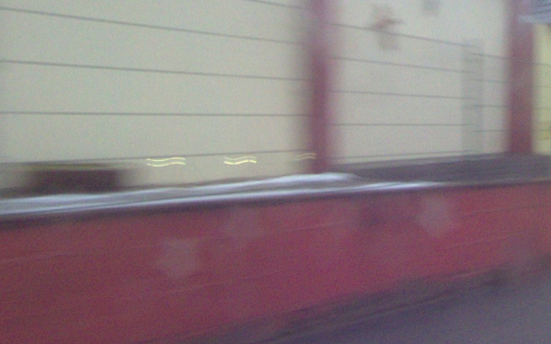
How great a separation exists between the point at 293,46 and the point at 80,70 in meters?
2.26

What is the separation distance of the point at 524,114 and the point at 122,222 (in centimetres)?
715

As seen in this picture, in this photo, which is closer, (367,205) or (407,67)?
(367,205)

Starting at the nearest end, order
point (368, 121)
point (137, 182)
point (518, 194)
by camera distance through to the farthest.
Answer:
point (137, 182) < point (518, 194) < point (368, 121)

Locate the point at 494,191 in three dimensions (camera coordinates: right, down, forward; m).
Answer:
(2.23, 0.19, 5.51)

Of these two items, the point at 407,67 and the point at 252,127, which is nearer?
the point at 252,127

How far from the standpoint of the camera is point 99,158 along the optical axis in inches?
205

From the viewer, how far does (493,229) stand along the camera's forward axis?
18.2ft

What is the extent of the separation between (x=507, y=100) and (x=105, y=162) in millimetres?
6356

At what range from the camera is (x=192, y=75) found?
5.65 m

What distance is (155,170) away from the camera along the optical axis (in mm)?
5514

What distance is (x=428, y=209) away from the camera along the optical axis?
16.1 feet

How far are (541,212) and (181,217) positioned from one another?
438cm

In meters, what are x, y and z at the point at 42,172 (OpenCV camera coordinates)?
(-1.73, 0.00, 4.60)

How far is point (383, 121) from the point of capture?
7114 mm

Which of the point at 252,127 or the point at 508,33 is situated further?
the point at 508,33

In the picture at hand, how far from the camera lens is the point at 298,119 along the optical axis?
21.0ft

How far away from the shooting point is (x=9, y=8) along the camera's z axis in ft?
15.7

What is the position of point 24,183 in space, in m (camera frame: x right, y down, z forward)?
(-1.84, 0.08, 4.55)

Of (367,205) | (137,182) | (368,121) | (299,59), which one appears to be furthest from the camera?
(368,121)

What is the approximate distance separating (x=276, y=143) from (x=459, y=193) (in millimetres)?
2109

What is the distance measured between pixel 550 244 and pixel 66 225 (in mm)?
5260

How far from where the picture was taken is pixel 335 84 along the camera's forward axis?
6328 millimetres
